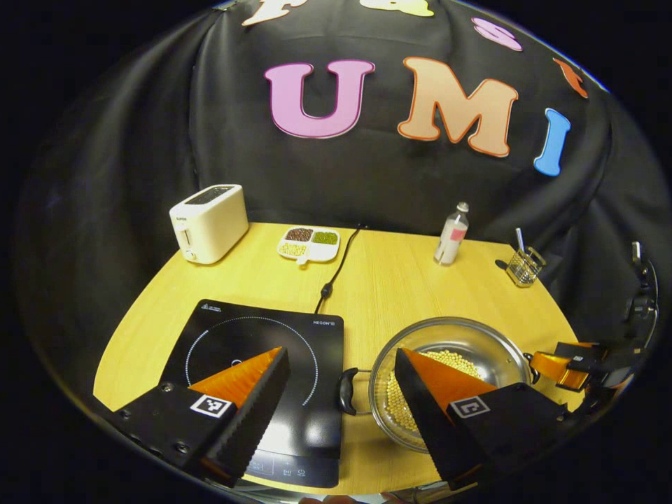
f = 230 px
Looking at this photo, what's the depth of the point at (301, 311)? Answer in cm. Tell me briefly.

Relative to the camera, the point at (301, 311) sits at a depth of 40.4 cm.

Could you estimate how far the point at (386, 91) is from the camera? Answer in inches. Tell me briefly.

The distance from the camera to the point at (386, 91) is 17.6 in.

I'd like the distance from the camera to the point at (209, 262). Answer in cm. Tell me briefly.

Seen from the camera, the point at (209, 262) lies at a depth of 49.6 cm.

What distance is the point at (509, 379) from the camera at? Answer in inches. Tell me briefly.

In camera coordinates, the point at (509, 379) has a depth of 8.6 in.

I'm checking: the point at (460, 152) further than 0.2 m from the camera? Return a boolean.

true

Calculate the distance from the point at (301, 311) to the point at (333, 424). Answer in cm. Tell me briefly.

The real-world distance between the point at (301, 311) and the point at (333, 424) is approximately 24.7 cm.

